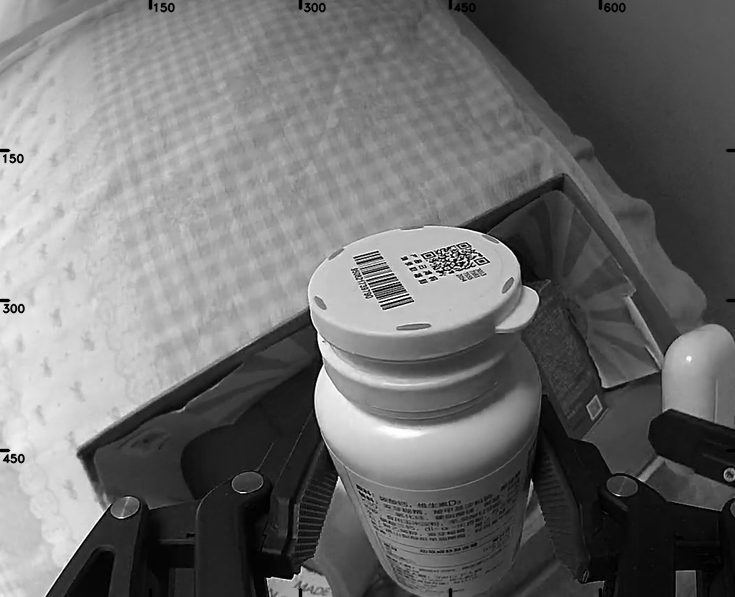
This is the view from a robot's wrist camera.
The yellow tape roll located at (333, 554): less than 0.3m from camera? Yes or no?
yes
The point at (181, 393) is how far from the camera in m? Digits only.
0.189
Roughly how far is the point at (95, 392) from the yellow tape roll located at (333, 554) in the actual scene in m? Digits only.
0.213
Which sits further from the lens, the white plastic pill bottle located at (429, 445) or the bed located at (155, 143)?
bed
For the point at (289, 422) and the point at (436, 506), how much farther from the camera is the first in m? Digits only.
0.197
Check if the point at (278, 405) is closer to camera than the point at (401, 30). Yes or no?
yes
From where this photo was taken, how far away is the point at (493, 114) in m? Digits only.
0.365
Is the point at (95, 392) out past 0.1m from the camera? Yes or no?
yes
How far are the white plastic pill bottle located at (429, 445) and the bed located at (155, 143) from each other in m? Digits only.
0.362
